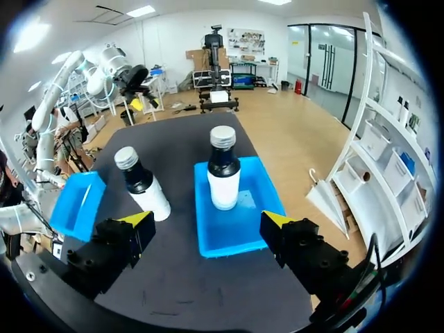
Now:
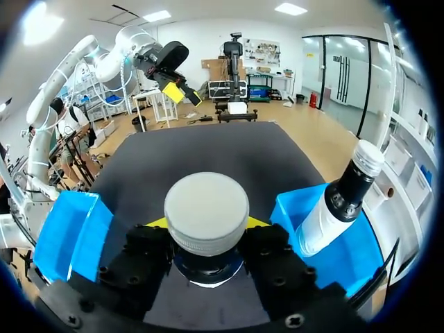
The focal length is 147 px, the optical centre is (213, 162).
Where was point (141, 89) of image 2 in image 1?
hidden
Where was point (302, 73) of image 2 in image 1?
[288, 61]
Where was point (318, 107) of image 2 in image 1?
[303, 94]
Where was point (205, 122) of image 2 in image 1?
[188, 112]
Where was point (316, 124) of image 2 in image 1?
[298, 110]
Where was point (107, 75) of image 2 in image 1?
[95, 91]
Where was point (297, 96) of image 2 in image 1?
[283, 82]
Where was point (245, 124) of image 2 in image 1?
[205, 115]
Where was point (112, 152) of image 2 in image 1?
[103, 146]
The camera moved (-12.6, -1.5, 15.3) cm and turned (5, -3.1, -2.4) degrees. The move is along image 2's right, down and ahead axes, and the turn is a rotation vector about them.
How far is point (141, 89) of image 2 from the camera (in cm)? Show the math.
In image 1: hidden, so can't triangulate
Depth ≈ 360.3 cm
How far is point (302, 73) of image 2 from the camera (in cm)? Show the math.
In image 1: (288, 61)
Lens distortion: too large to triangulate
Depth ≈ 343.3 cm
